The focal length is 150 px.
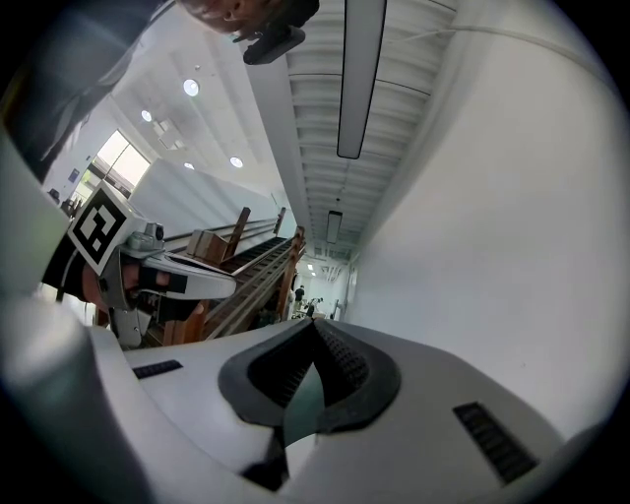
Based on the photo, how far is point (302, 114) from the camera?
1064 mm

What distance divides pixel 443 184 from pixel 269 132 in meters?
1.398

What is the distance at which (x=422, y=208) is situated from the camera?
846 mm

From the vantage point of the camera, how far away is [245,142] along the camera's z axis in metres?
1.880

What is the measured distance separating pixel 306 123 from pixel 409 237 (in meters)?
1.362

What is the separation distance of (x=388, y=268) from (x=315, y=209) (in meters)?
1.690

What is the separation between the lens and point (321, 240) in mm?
3720

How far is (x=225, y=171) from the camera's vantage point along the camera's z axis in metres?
2.530

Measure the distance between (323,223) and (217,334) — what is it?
8.408ft

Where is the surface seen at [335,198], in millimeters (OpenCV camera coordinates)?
(277, -767, 2164)

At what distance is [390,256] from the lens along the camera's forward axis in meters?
1.318

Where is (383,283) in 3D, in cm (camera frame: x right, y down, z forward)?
(65.2, 34.6, 135.4)

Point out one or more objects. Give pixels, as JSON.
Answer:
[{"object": "white wall", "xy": [492, 226]}]

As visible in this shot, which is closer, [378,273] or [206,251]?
[206,251]

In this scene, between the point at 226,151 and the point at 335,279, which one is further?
the point at 335,279

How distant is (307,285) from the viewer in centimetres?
369.8

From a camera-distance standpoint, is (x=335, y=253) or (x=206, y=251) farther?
(x=335, y=253)

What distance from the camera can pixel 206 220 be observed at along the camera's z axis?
7.249ft
